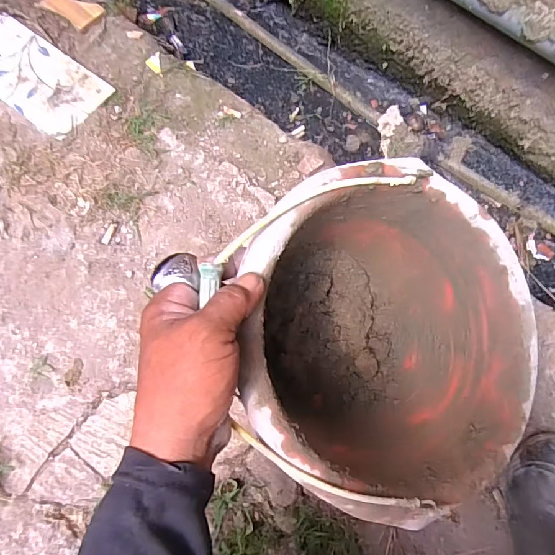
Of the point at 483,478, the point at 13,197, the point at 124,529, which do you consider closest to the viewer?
the point at 124,529

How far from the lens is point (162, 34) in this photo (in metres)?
0.773

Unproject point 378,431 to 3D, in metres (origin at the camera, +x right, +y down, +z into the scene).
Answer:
(0.105, 0.161, 0.426)

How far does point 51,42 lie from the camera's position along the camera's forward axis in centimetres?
62.3

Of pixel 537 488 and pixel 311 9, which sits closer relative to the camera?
pixel 537 488

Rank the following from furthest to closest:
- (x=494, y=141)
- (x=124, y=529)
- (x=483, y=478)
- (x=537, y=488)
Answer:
(x=494, y=141), (x=537, y=488), (x=483, y=478), (x=124, y=529)

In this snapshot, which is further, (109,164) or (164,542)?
(109,164)

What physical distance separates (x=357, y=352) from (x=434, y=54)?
1.583ft

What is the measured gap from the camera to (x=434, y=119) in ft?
2.412

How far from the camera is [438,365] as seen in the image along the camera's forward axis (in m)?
0.450

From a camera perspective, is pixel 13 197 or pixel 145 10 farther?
pixel 145 10

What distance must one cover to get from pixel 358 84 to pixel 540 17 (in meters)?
0.328

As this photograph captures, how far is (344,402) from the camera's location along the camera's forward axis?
0.479m

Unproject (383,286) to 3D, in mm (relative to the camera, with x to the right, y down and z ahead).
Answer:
(129, 11, 500)

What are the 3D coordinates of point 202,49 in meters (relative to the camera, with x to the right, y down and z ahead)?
(-0.138, -0.419, 0.772)

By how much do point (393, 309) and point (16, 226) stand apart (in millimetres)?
505

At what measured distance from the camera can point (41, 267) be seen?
54.8 cm

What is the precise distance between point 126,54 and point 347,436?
61.1 centimetres

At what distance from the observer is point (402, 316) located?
0.497m

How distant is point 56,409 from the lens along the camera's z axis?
20.33 inches

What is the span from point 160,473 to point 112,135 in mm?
516

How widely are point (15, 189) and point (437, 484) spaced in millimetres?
604

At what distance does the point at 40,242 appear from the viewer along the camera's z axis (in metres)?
0.554
